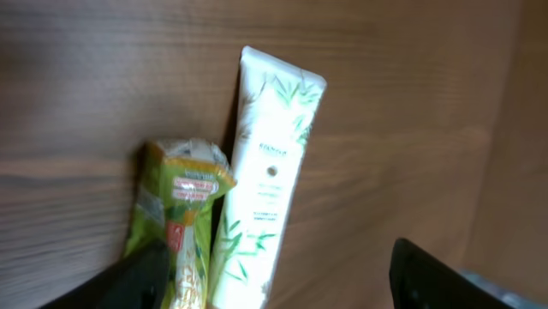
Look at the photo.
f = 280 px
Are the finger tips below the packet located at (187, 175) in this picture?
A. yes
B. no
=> A
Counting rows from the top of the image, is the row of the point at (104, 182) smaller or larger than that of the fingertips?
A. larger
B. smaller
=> B
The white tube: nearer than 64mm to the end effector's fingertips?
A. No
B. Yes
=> A
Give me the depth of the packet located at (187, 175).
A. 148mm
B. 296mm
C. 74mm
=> A
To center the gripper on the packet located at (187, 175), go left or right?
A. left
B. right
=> A
